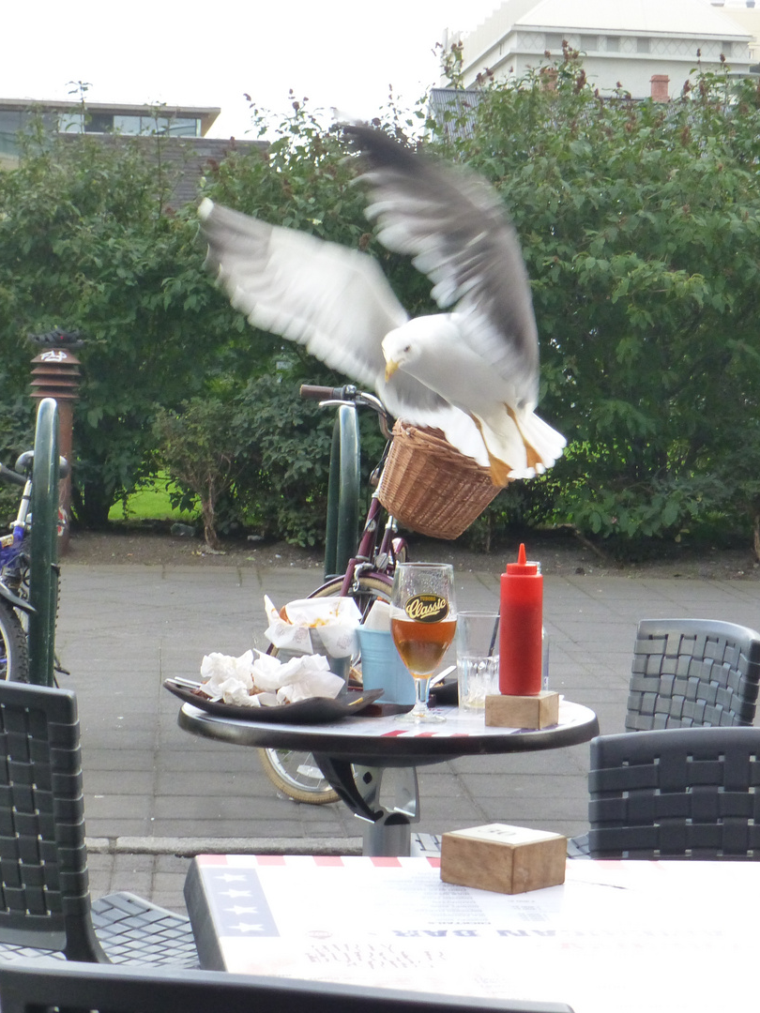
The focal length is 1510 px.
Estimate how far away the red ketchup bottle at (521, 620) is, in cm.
284.0
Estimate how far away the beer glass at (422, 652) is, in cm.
299.8
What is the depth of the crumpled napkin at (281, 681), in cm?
293.0
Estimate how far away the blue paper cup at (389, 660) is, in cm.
308.2
